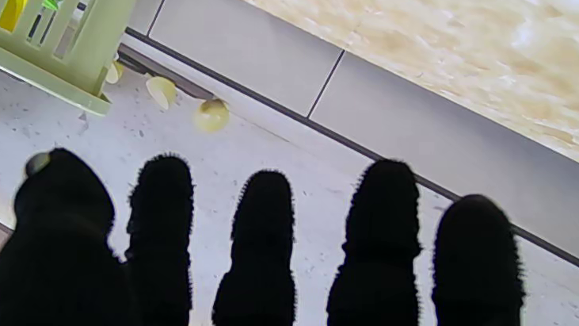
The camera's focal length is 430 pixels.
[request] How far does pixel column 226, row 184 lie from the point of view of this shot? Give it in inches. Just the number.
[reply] 21.8
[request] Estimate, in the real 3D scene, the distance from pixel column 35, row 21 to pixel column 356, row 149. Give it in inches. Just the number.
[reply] 14.3
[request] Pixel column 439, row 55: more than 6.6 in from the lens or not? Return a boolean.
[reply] True
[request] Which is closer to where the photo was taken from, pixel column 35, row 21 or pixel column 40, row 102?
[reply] pixel column 35, row 21
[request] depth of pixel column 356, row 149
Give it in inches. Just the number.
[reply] 21.4
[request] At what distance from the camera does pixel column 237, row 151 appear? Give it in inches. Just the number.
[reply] 21.8
